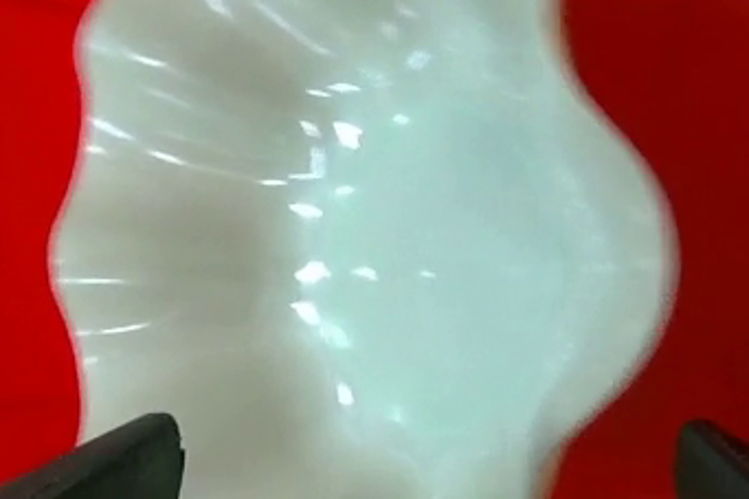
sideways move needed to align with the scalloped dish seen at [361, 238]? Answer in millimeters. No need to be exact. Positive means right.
-24
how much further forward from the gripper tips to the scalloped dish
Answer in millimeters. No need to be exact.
110
